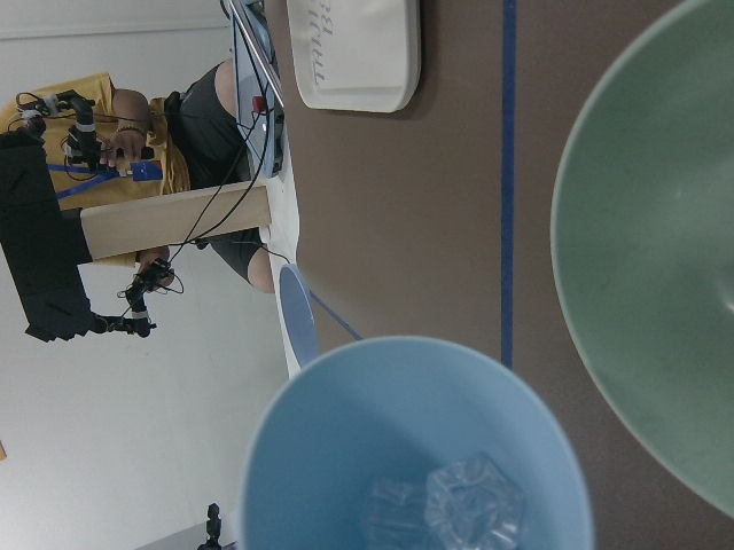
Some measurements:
the depth at the point at (197, 228), in m?
Answer:
1.191 metres
quick check: the point at (574, 81) or the point at (2, 60) closer to cam?
Answer:
The point at (574, 81)
I'd like to know the distance between the point at (243, 52) and the point at (217, 94). Use m.
Answer:
0.318 metres
Give me the range from the camera to the point at (243, 52). Use m.
Answer:
1.012 metres
Could you estimate how far the point at (665, 293) is from the camera, in m?
Answer:
0.184 metres
From the camera, how far is the point at (217, 94), in m?
Answer:
1.301 metres
What's the depth to the point at (393, 305), in m?
Answer:
0.457 metres
how far the point at (393, 305) from the point at (2, 60)
Use m.
Answer:
2.220 metres
